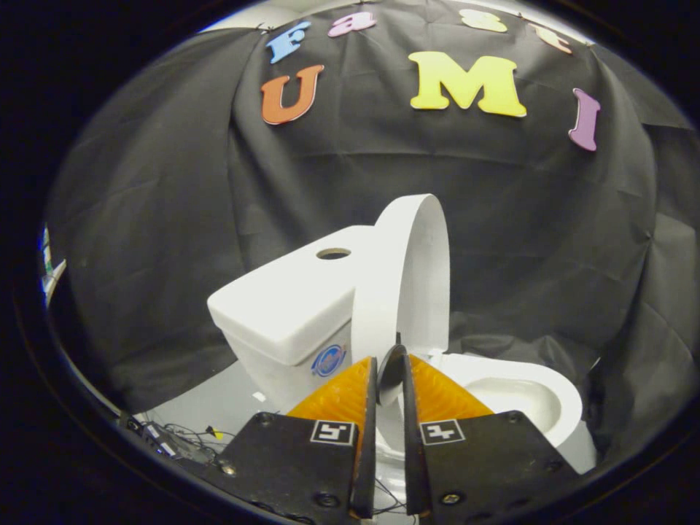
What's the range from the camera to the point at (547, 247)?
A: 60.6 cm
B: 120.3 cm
A: 60.6 cm
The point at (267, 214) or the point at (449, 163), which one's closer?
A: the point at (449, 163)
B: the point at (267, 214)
A: the point at (449, 163)
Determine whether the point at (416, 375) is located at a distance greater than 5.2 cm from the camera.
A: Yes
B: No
A: Yes
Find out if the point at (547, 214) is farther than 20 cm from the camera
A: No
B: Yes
B: Yes
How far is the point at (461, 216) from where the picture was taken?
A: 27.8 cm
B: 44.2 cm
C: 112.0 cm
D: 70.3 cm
D: 70.3 cm
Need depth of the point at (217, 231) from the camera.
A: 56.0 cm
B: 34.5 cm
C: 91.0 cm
C: 91.0 cm
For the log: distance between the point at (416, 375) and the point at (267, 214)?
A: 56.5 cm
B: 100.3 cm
B: 100.3 cm
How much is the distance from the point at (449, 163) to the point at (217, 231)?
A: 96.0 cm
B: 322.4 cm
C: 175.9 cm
A: 96.0 cm
